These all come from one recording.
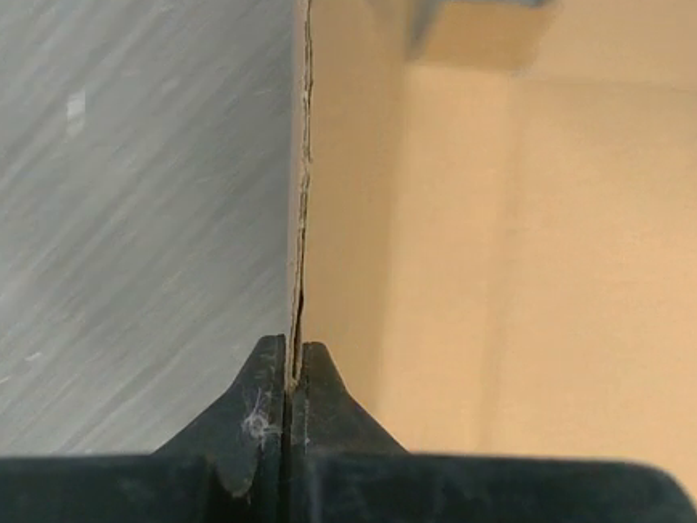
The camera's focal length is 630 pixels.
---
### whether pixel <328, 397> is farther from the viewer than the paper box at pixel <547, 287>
No.

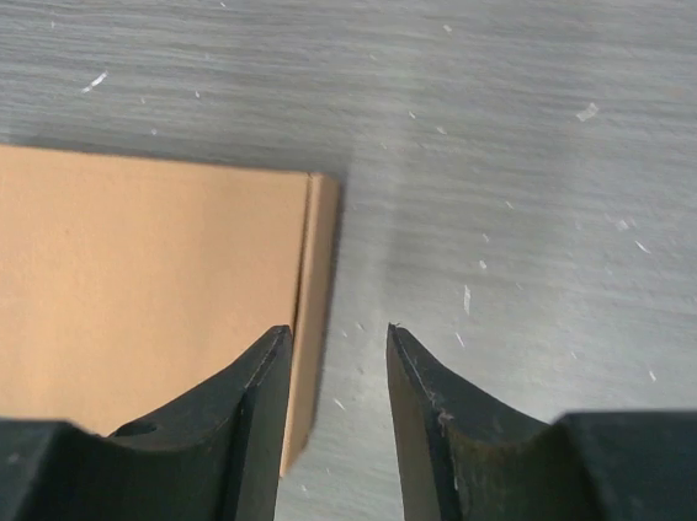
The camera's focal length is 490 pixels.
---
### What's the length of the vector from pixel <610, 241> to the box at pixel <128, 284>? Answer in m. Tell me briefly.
Around 0.298 m, point to point.

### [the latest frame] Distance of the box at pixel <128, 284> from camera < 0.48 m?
Yes.

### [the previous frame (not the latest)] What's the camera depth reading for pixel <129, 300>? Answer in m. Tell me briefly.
0.382 m.

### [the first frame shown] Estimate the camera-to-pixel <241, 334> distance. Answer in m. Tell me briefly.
I'd say 0.382 m.

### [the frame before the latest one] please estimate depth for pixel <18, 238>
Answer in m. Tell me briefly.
0.378 m from the camera.

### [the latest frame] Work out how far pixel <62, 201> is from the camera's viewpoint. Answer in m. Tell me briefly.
Looks like 0.298 m.

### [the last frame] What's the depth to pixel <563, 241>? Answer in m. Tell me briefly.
It's about 0.305 m away.

